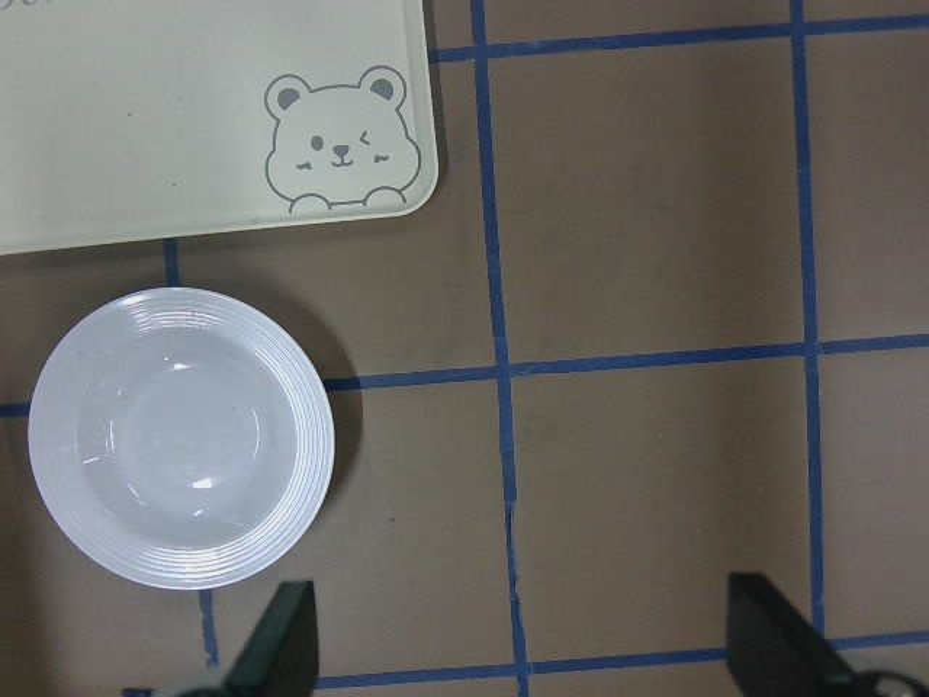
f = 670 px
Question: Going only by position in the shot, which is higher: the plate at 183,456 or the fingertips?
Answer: the plate at 183,456

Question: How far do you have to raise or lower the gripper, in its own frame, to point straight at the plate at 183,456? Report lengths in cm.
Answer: down: 5.8 cm

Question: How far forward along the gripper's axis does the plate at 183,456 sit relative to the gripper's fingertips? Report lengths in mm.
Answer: around 354 mm

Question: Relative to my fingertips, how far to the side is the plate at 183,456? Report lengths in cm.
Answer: left: 23.2 cm

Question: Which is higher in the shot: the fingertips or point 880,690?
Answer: the fingertips

